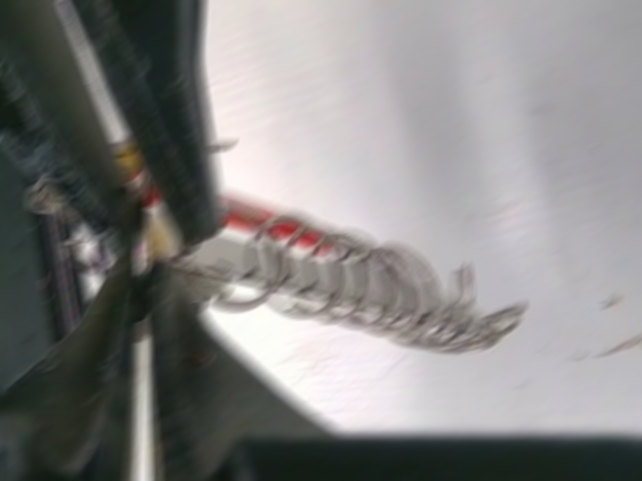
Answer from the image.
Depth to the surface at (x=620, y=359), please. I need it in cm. About 33.2 centimeters.
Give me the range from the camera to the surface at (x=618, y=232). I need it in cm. About 33.0 centimeters.
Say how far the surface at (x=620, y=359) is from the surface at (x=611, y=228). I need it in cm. About 4.9 centimeters.
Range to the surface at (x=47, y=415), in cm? About 7.6 centimeters.
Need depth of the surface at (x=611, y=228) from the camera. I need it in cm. About 33.1 centimeters.
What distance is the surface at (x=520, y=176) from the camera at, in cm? About 34.0 centimeters.
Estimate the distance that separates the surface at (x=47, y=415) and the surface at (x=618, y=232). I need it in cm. About 28.9 centimeters.
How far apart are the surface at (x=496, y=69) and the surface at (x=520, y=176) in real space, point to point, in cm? About 4.5 centimeters.
